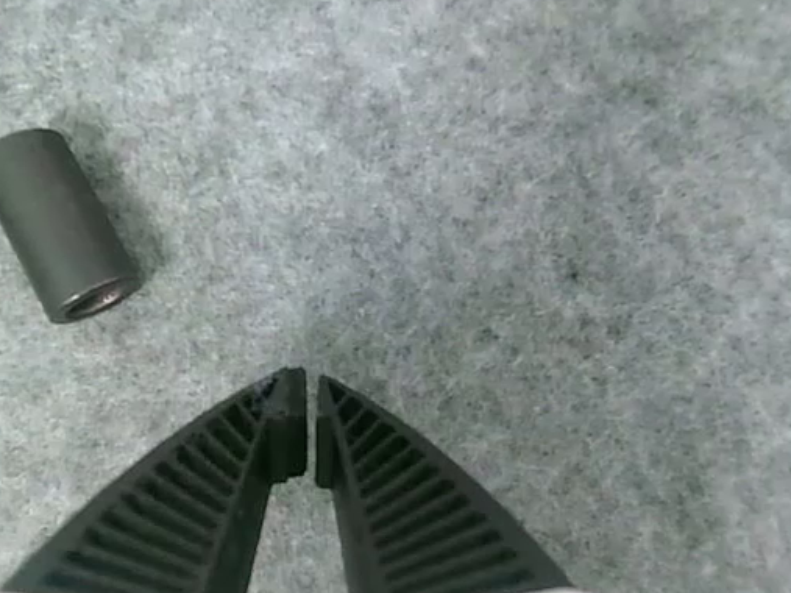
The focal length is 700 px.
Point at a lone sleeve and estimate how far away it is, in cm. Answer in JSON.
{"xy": [55, 222], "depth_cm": 13.0}
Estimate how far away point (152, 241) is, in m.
0.144
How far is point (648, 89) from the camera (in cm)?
14.1
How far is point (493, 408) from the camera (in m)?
0.137
